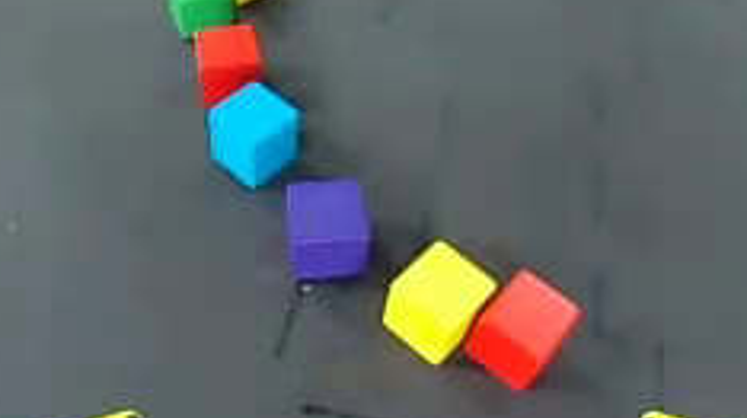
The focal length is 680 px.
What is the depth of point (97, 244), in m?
0.27
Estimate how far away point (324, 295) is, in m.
0.28
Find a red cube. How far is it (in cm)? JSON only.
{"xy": [512, 339], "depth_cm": 24.3}
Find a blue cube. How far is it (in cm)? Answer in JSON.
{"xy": [250, 122], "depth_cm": 29.1}
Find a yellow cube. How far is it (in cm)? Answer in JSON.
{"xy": [435, 298], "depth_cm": 24.9}
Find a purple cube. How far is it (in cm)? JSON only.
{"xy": [327, 209], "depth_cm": 26.7}
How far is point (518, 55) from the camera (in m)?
0.39
